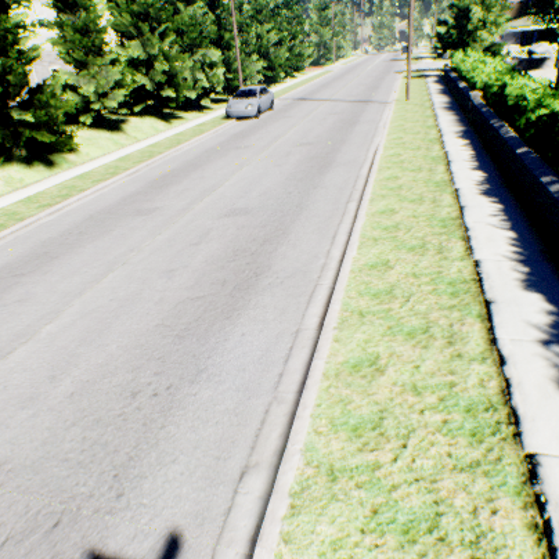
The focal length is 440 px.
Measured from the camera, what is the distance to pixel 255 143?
19.1 m

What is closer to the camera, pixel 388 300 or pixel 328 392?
pixel 328 392

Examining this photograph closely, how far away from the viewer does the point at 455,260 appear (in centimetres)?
751

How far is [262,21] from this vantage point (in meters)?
42.1

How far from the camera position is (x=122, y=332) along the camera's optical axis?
259 inches

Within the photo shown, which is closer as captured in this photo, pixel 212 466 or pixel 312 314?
pixel 212 466

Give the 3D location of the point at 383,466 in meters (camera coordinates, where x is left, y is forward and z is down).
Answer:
(-0.93, 4.08, 1.68)

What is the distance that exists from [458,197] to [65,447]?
9252 millimetres

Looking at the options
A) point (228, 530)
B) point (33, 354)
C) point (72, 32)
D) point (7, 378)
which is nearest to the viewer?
point (228, 530)

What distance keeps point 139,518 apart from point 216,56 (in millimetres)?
31398

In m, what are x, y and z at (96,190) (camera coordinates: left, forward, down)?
(6.11, 14.34, -2.98)

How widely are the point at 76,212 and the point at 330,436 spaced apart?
35.4 feet

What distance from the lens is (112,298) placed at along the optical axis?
757cm

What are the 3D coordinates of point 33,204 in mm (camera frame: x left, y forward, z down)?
(7597, 13239, -2342)

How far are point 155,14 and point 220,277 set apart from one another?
22.0 meters

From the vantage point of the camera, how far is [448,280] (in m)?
6.95

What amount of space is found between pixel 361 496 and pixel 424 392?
1.47 m

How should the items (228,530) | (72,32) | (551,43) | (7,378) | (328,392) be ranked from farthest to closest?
(551,43), (72,32), (7,378), (328,392), (228,530)

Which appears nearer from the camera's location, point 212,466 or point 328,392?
point 212,466

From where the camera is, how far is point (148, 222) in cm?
1102

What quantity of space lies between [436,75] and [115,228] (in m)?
36.2

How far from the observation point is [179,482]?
13.8 feet

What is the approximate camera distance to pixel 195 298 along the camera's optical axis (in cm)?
733
